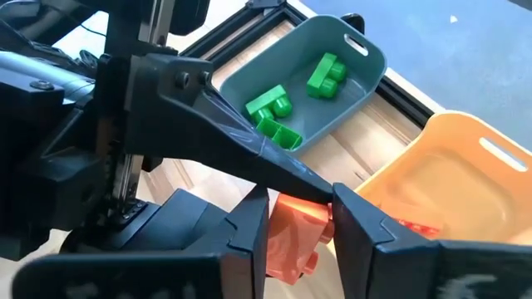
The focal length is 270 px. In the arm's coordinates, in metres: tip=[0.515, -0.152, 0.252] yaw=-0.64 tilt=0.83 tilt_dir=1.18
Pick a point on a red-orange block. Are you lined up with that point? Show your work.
Red-orange block: at (293, 234)
Spot straight below the gripper: (296, 196)
Gap right in the picture ≈ -0.001 m
Gap up in the picture ≈ -0.016 m
Picture right, in the arm's axes = (cos(yaw), sin(yaw)) = (cos(-0.64), sin(-0.64)) = (0.802, -0.597)
Picture up, in the arm's axes = (-sin(yaw), cos(yaw)) = (0.597, 0.802)
Move = gap right · picture right + gap up · picture up = -0.001 · (0.802, -0.597) + (-0.016) · (0.597, 0.802) = (-0.010, -0.012) m
New position = tip + move = (0.515, -0.152) + (-0.010, -0.012) = (0.505, -0.164) m
Distance to move = √((-0.010)² + (-0.012)²) = 0.016 m
Lined up (within 0.02 m)? 0.016 < 0.02, so yes
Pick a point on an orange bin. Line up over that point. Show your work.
Orange bin: at (449, 191)
Spot straight below the gripper: (296, 196)
Gap right in the picture ≈ 0.143 m
Gap up in the picture ≈ 0.061 m
Picture right, in the arm's axes = (cos(yaw), sin(yaw)) = (cos(-0.64), sin(-0.64)) = (0.802, -0.597)
Picture up, in the arm's axes = (-sin(yaw), cos(yaw)) = (0.597, 0.802)
Move = gap right · picture right + gap up · picture up = 0.143 · (0.802, -0.597) + 0.061 · (0.597, 0.802) = (0.151, -0.036) m
New position = tip + move = (0.515, -0.152) + (0.151, -0.036) = (0.666, -0.188) m
Distance to move = √(0.151² + (-0.036)²) = 0.155 m
Already lined up (within 0.02 m)? 0.155 ≥ 0.02, so no
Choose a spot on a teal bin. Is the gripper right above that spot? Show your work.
Teal bin: at (291, 62)
Spot straight below the gripper: (296, 196)
Gap right in the picture ≈ -0.036 m
Gap up in the picture ≈ 0.273 m
Picture right, in the arm's axes = (cos(yaw), sin(yaw)) = (cos(-0.64), sin(-0.64)) = (0.802, -0.597)
Picture up, in the arm's axes = (-sin(yaw), cos(yaw)) = (0.597, 0.802)
Move = gap right · picture right + gap up · picture up = -0.036 · (0.802, -0.597) + 0.273 · (0.597, 0.802) = (0.134, 0.240) m
New position = tip + move = (0.515, -0.152) + (0.134, 0.240) = (0.649, 0.088) m
Distance to move = √(0.134² + 0.240²) = 0.275 m
Lined up (within 0.02 m)? 0.275 ≥ 0.02, so no
